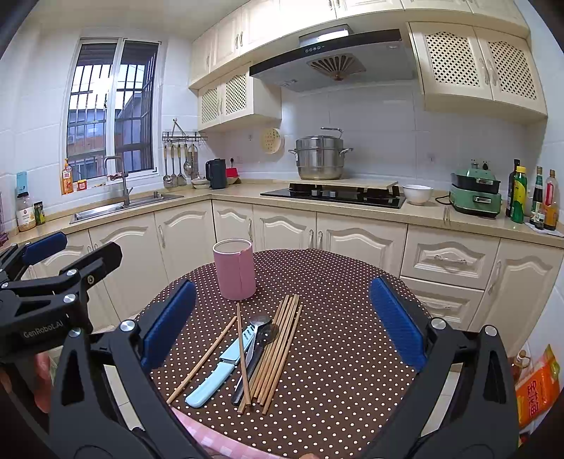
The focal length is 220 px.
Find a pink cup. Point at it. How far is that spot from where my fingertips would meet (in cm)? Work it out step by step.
Where the fingertips would meet: at (285, 278), depth: about 12.9 cm
Pink cup: at (241, 268), depth: about 43.8 cm
Forward = object depth - fingertip depth = 43.8 - 12.9 = 30.9 cm
Right of the fingertips: about -8.7 cm
Down from the fingertips: about 6.8 cm
Distance = sqrt(forward^2 + right^2 + down^2) = sqrt(30.9^2 + (-8.7)^2 + 6.8^2) = 32.8 cm
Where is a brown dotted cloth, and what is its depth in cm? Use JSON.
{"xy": [345, 378], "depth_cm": 23.8}
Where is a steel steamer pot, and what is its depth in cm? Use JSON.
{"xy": [320, 155], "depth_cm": 114.3}
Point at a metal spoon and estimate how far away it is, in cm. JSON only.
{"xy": [181, 179], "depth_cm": 180.2}
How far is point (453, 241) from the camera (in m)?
0.624
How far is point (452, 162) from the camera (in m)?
0.968
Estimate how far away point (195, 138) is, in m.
1.869
